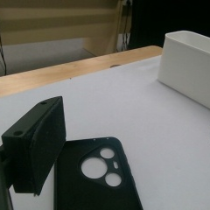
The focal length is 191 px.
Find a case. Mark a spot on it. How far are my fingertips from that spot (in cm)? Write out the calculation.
Where the fingertips would meet: at (135, 108), depth ≈ 11.2 cm
Case: at (94, 179), depth ≈ 20.0 cm
Ahead = object depth - fingertip depth = 20.0 - 11.2 = 8.8 cm
Right of the fingertips ≈ -3.5 cm
Down from the fingertips ≈ 7.7 cm
Straight-line distance = sqrt(ahead^2 + right^2 + down^2) = sqrt(8.8^2 + (-3.5)^2 + 7.7^2) = 12.2 cm
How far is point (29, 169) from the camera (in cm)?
6.7
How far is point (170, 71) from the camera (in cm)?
36.6
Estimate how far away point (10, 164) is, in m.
0.065
